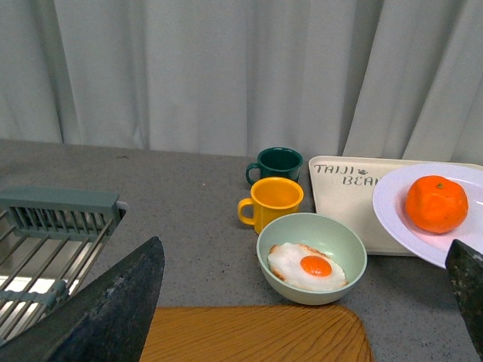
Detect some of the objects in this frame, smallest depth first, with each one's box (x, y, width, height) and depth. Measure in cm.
1. orange persimmon: [405, 175, 64, 59], 42.4 cm
2. fried egg: [267, 242, 80, 49], 42.9 cm
3. light green bowl: [256, 212, 112, 93], 46.4 cm
4. yellow mug: [238, 177, 66, 57], 51.5 cm
5. green metal dish rack: [0, 187, 124, 156], 58.1 cm
6. dark green mug: [246, 147, 57, 38], 59.7 cm
7. cream tray: [309, 156, 119, 100], 62.6 cm

